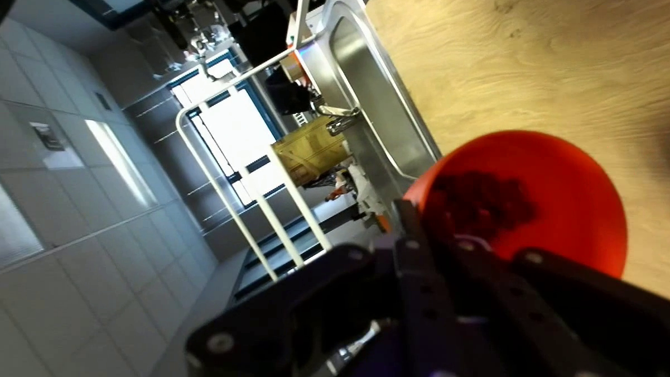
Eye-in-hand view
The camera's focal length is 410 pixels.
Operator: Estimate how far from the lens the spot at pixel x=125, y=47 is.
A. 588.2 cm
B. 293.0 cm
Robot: A
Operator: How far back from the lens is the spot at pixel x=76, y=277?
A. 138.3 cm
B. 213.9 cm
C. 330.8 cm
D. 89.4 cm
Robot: C
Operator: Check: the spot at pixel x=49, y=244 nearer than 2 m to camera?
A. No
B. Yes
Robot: A
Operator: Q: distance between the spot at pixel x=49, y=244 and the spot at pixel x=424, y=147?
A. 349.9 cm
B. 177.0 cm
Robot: A
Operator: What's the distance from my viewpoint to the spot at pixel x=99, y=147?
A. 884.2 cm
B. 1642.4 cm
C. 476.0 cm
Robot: C
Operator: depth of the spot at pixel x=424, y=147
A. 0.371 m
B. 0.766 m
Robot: B
